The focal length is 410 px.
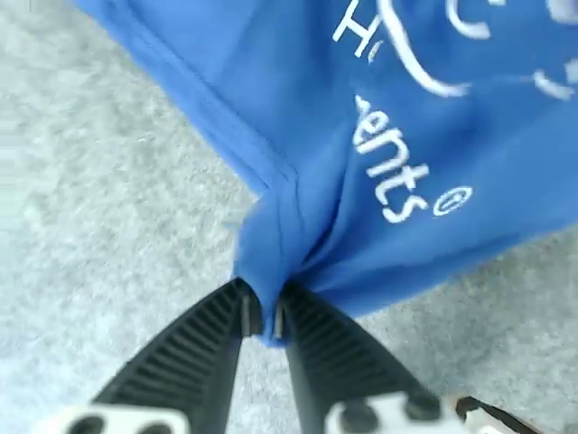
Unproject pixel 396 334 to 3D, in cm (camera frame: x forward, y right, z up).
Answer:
(24.0, 6.7, -7.0)

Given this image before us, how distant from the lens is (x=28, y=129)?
0.667ft

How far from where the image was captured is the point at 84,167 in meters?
0.209

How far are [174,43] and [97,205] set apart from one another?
94 mm

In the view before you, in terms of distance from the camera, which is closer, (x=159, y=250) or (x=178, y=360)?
(x=178, y=360)

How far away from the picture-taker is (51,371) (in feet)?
0.867

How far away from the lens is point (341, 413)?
74mm

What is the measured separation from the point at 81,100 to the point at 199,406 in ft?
0.553

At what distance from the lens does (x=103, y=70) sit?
0.192 metres

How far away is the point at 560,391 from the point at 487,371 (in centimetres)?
5.2

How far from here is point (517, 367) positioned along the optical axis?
0.244 m

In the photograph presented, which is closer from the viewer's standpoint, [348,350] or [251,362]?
[348,350]

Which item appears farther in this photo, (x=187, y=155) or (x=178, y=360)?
(x=187, y=155)

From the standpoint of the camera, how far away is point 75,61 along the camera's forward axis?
191 mm

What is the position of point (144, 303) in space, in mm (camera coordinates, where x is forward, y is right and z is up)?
(237, -78, -51)

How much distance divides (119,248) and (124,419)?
168mm

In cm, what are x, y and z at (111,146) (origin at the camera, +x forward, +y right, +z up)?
(20.5, -8.4, 3.3)

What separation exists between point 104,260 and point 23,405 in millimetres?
133

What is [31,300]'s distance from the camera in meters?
0.242

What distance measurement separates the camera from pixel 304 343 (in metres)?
0.102

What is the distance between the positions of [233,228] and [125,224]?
0.188ft
